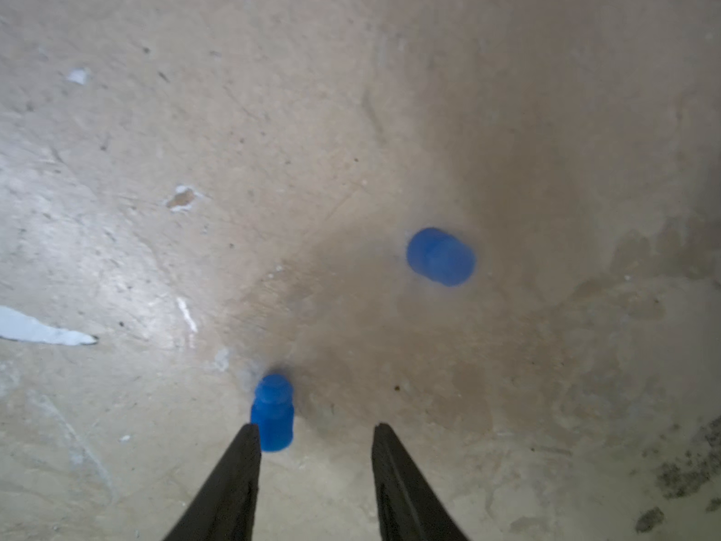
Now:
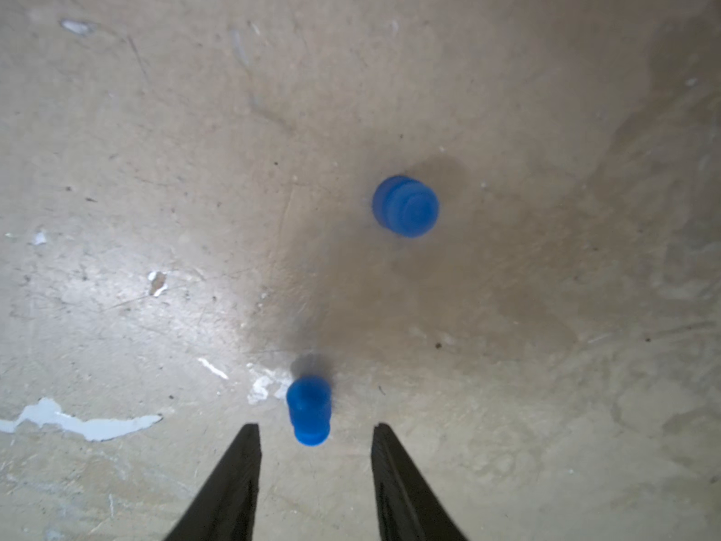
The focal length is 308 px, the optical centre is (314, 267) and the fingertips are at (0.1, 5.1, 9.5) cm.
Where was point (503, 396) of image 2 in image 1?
[422, 455]
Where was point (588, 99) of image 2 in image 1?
[575, 252]
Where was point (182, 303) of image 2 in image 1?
[196, 233]
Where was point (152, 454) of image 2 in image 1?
[56, 379]
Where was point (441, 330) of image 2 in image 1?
[406, 375]
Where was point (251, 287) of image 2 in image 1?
[273, 254]
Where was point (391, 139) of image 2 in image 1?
[448, 199]
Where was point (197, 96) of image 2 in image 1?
[324, 59]
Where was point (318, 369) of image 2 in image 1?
[289, 363]
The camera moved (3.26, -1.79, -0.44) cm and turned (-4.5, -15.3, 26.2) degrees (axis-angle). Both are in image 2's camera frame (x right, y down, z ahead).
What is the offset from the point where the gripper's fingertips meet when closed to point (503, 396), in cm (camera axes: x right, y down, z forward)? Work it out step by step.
In image 1: (422, 455)
Lens distortion: small
Without the rotation = (422, 455) rotated by (4.5, 15.3, -26.2) degrees = (599, 359)
Parallax in x = 599 − 503 = 96 px
Pixels from centre = 599 − 314 = 285 px
Depth = (focal length × move right − pixels from centre × move ahead) / parallax = (308 × 3.26 − 285 × (-0.44)) / 96 = (1004.08 − (-125.4)) / 96 = 1129.48 / 96 = 11.8 cm
Right of the camera ≈ 7.3 cm
Down from the camera ≈ 4.6 cm
From the fingertips = (right, down, depth) − fingertips = (7.3, 4.6, 11.8) − (0.1, 5.1, 9.5) = (7.2, -0.5, 2.3) cm
Between the fingers? no
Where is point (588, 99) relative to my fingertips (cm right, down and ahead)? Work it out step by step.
In image 1: (575, 252)
Lens distortion: small
Without the rotation = (575, 252) rotated by (4.5, 15.3, -26.2) degrees = (713, 40)
Parallax in x = 713 − 588 = 125 px
Pixels from centre = 713 − 314 = 399 px
Depth = (focal length × move right − pixels from centre × move ahead) / parallax = (308 × 3.26 − 399 × (-0.44)) / 125 = (1004.08 − (-175.56)) / 125 = 1179.64 / 125 = 9.4 cm
Right of the camera ≈ 8.4 cm
Down from the camera ≈ -4.8 cm
From the fingertips = (right, down, depth) − fingertips = (8.4, -4.8, 9.4) − (0.1, 5.1, 9.5) = (8.3, -9.9, -0.1) cm
Between the fingers? no
